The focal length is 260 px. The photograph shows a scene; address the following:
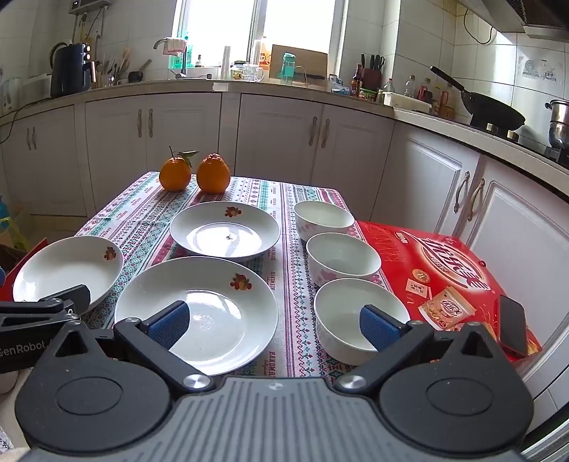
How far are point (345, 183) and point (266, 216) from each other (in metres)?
0.956

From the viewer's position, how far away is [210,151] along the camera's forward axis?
47.13 inches

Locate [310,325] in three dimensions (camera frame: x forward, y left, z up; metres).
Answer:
(0.315, -0.043, -0.101)

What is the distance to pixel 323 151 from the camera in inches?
48.22

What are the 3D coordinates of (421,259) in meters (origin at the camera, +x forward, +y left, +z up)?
(0.503, -0.310, -0.033)

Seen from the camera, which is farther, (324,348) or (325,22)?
(325,22)

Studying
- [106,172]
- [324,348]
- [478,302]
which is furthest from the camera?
[106,172]

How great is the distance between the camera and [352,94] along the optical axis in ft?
4.610

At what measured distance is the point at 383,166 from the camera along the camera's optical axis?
4.169 feet

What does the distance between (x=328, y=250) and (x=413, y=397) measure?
1.207 feet

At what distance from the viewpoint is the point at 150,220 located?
479 millimetres

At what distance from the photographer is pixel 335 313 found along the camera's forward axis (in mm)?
306

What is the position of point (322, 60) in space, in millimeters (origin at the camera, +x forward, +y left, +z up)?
(1358, -290, 1147)

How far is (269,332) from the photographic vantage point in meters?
0.264

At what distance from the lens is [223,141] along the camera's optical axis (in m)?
1.175

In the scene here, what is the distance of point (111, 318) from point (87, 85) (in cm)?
147.2

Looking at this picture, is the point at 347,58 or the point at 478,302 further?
the point at 347,58

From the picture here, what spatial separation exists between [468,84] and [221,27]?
5.246 feet

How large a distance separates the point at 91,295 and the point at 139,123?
1.108 m

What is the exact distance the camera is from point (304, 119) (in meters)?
1.138

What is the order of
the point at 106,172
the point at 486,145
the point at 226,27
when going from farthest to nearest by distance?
the point at 226,27 > the point at 106,172 > the point at 486,145

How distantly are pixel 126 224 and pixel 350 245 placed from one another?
41.2cm

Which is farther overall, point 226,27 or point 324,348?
point 226,27
